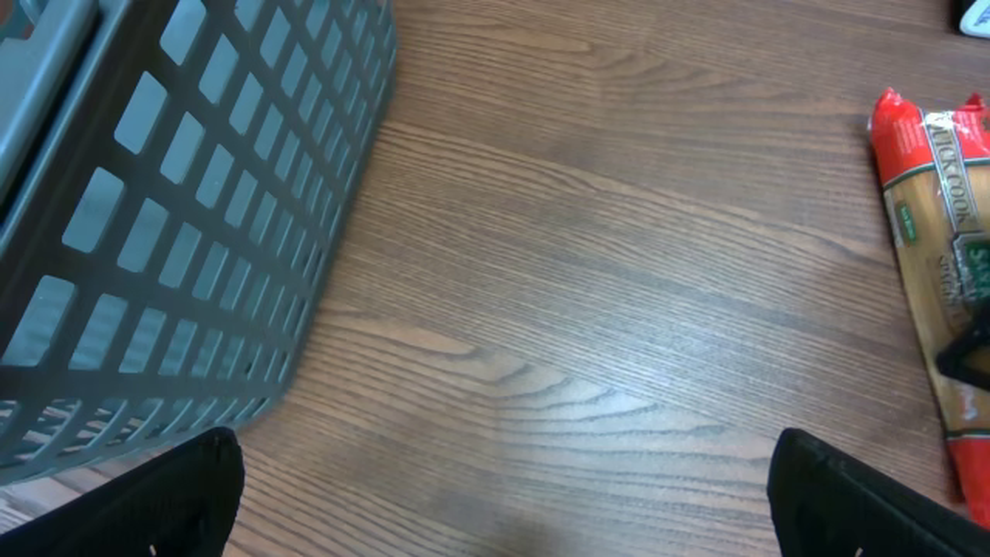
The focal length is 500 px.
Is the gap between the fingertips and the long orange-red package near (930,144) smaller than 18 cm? No.
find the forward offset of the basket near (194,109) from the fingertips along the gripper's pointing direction I'd say 12.1 cm.
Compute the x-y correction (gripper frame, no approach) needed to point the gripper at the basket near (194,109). Move the gripper 11.1 cm to the left and 4.8 cm up.
